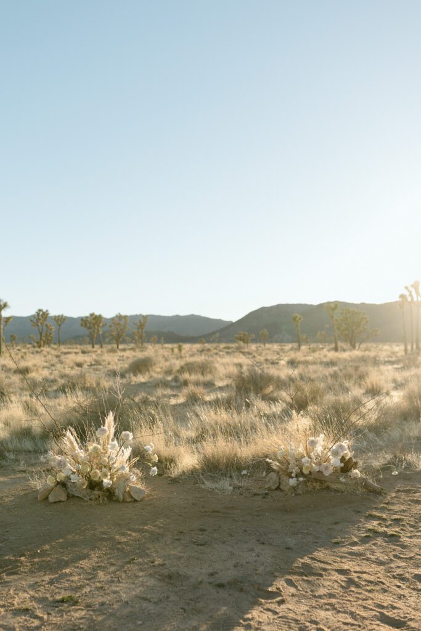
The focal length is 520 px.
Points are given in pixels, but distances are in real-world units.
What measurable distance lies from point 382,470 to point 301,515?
2.22m

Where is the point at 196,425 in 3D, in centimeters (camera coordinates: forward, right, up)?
(909, -24, -192)

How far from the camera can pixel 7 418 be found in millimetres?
10422

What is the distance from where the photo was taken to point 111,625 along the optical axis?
3.18m

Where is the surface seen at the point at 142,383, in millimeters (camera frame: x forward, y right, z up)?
(19016, -2482, -2493)

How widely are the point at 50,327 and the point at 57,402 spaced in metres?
49.7

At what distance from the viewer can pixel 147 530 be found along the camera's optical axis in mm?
4668

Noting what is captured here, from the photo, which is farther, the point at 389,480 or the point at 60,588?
the point at 389,480

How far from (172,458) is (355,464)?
8.33 ft

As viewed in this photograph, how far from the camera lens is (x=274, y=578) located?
3805mm

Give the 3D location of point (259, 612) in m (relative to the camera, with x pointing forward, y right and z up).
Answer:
(3.36, 0.32, -1.92)

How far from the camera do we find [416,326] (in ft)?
152

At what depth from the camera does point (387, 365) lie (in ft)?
84.0

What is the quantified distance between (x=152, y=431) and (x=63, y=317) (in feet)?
202

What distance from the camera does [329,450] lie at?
6.05 metres

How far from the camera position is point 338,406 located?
10414mm

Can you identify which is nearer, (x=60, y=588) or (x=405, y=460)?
(x=60, y=588)

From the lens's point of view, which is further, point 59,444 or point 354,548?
point 59,444

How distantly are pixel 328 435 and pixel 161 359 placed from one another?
19210 millimetres

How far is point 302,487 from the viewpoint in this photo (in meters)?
5.85

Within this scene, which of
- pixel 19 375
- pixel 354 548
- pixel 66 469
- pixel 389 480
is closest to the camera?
pixel 354 548

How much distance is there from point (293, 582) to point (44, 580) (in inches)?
71.1

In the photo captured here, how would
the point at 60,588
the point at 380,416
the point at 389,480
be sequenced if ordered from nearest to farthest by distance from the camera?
1. the point at 60,588
2. the point at 389,480
3. the point at 380,416
